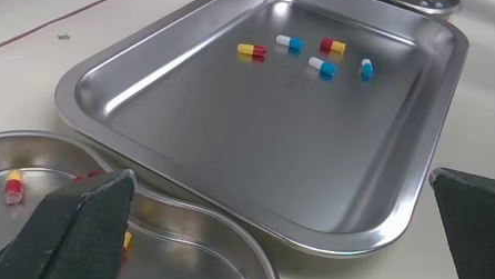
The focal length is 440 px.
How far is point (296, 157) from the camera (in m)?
0.266
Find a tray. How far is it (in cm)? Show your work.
Pixel: (317, 162)
Endpoints: (113, 46), (430, 155)
Size in the image = √((430 - 113)² + (155 - 46)²) = 335 px
Actual size ≈ 21.0 cm
Distance from the camera = focal length × actual size / size in the image = 440 × 21.0 / 335 = 27.6 cm
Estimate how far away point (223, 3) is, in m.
0.378
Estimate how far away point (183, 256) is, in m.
0.198
